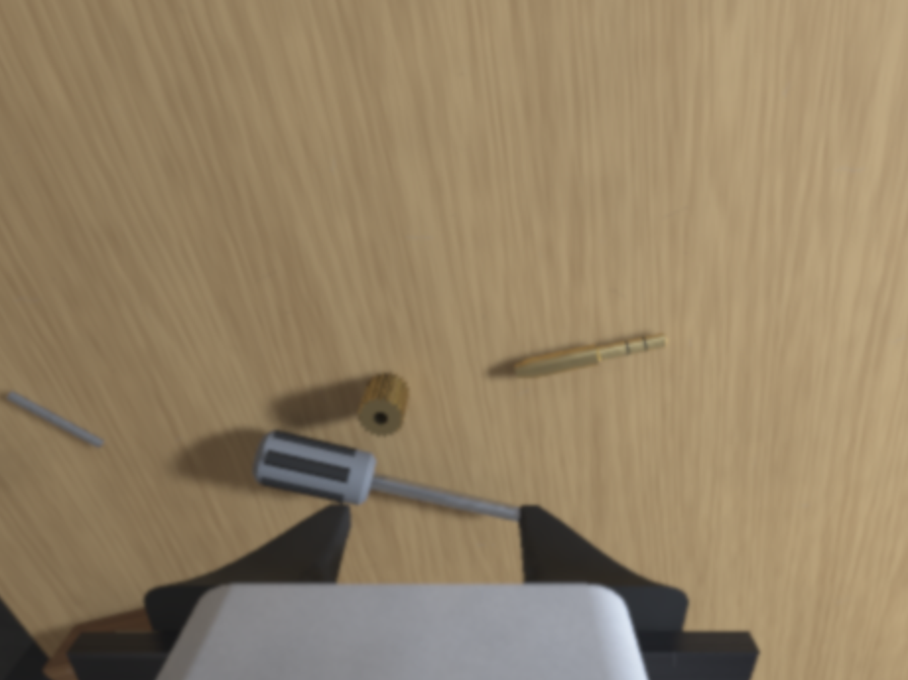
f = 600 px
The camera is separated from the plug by 254 mm.
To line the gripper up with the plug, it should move 58 mm right and 1 mm up.
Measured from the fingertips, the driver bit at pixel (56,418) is 216 mm away.
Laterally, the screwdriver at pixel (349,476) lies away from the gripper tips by 46 mm left.
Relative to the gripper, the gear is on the left.
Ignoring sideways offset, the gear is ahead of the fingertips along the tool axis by 91 mm.
